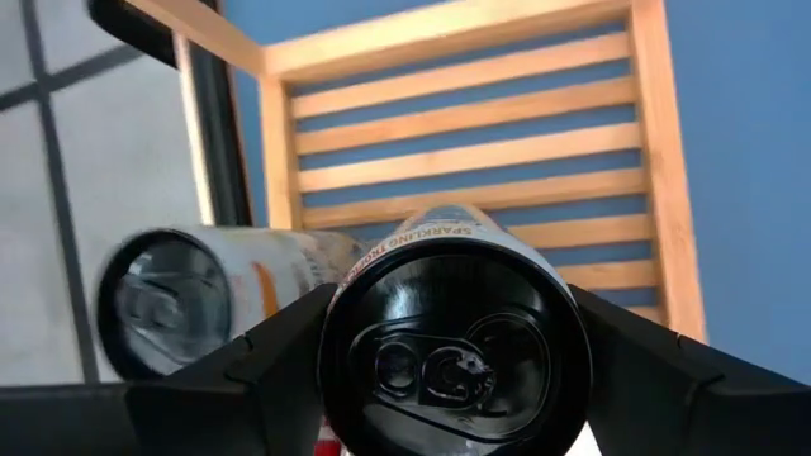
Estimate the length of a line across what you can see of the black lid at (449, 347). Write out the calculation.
Real span ≈ 5.3 cm
Edge pixels: (321, 347), (587, 347)
Span in pixels = 587 − 321 = 266 px
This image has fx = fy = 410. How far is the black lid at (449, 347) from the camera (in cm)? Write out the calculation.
Distance = focal length × real span / span in pixels = 410 × 5.3 / 266 = 8.2 cm
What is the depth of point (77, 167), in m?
1.403
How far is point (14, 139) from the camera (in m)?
1.480
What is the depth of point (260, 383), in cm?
6.0
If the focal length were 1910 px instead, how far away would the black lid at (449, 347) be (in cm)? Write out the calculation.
Distance = focal length × real span / span in pixels = 1910 × 5.3 / 266 = 38.1 cm
